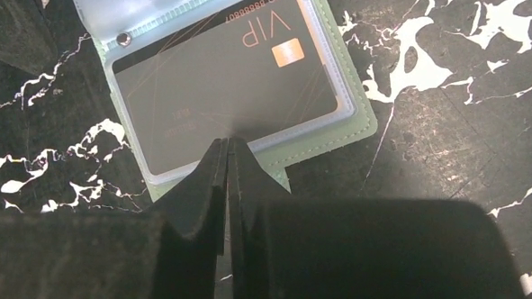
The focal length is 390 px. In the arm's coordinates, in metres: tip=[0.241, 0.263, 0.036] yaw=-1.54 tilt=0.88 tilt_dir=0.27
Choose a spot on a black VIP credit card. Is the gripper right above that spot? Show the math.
Black VIP credit card: pixel (225, 80)
Where the gripper would land: (241, 138)
Gap right in the image ≈ -0.004 m
Gap up in the image ≈ 0.025 m
Image right, in the arm's axes = (cos(yaw), sin(yaw)) = (cos(-1.54), sin(-1.54)) = (0.031, -1.000)
Image up, in the arm's axes = (-sin(yaw), cos(yaw)) = (1.000, 0.031)
Move = gap right * image right + gap up * image up = -0.004 * (0.031, -1.000) + 0.025 * (1.000, 0.031) = (0.025, 0.005) m
Goal = tip + move = (0.241, 0.263) + (0.025, 0.005) = (0.266, 0.268) m
Length of the move = sqrt(0.025^2 + 0.005^2) = 0.025 m
Lined up (within 0.02 m)? 0.025 >= 0.02, so no
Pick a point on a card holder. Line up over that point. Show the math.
Card holder: pixel (209, 23)
Where the gripper would land: (241, 138)
Gap right in the image ≈ -0.011 m
Gap up in the image ≈ 0.048 m
Image right, in the arm's axes = (cos(yaw), sin(yaw)) = (cos(-1.54), sin(-1.54)) = (0.031, -1.000)
Image up, in the arm's axes = (-sin(yaw), cos(yaw)) = (1.000, 0.031)
Move = gap right * image right + gap up * image up = -0.011 * (0.031, -1.000) + 0.048 * (1.000, 0.031) = (0.048, 0.012) m
Goal = tip + move = (0.241, 0.263) + (0.048, 0.012) = (0.289, 0.275) m
Length of the move = sqrt(0.048^2 + 0.012^2) = 0.049 m
Already lined up (within 0.02 m)? 0.049 >= 0.02, so no
